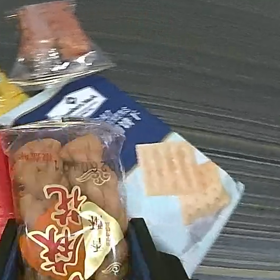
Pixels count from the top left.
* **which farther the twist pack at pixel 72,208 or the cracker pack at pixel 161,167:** cracker pack
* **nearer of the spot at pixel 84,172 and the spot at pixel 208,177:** spot at pixel 84,172
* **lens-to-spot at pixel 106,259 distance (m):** 0.099
